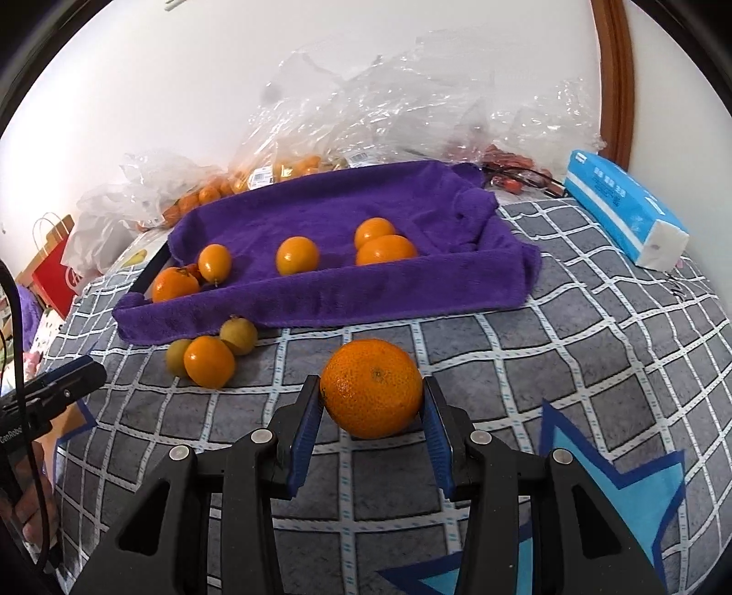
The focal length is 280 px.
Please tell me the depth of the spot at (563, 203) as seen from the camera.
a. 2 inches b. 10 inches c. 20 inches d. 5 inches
b
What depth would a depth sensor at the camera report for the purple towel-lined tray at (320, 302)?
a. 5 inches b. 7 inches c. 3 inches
b
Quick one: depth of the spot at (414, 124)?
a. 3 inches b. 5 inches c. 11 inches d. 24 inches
c
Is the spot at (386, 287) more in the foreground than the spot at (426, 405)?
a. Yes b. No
b
